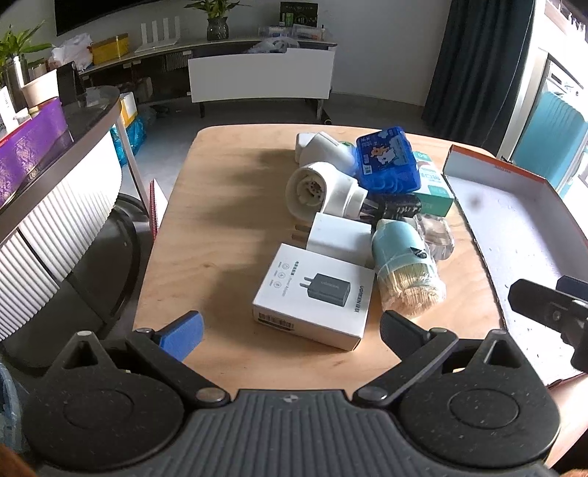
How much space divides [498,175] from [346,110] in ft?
4.134

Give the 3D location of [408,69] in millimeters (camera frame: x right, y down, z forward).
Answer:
(676, -1092, 1262)

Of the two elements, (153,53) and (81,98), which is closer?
(81,98)

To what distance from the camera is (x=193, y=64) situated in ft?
2.743

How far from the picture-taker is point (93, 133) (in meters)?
0.312

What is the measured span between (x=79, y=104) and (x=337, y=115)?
1239mm

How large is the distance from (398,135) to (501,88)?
3.667ft

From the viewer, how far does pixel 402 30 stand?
41.76 inches

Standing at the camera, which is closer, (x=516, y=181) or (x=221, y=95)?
(x=516, y=181)

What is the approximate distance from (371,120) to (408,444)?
1547mm

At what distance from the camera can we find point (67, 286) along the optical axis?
0.588 metres

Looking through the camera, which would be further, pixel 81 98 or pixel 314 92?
pixel 314 92

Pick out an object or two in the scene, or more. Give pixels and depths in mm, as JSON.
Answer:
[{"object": "wooden table", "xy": [221, 235], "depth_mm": 245}, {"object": "white charger box", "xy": [312, 294], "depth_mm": 180}, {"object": "TV stand", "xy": [257, 73], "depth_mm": 918}, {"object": "green box", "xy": [434, 187], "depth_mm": 270}, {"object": "orange-rimmed lid", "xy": [515, 220], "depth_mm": 290}, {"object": "toothpick jar", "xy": [404, 268], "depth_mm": 178}]

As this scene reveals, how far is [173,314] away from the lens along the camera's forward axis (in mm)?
189

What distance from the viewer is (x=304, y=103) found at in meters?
1.385

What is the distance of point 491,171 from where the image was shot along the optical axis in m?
0.322

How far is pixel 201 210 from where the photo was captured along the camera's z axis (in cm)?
26.6

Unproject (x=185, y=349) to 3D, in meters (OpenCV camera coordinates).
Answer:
(-0.049, 0.043, 0.112)
